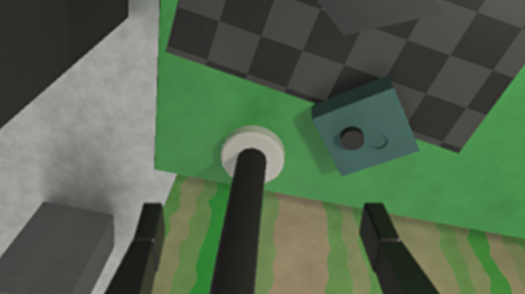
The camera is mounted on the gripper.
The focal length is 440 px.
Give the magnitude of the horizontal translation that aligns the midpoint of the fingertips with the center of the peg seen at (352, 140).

20.6cm.

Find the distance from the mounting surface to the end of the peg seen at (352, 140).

1.2cm.

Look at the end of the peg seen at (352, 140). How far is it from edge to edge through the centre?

2.9cm.

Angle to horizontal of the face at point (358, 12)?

49°.

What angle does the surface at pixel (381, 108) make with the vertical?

90°.

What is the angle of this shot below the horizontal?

56°.

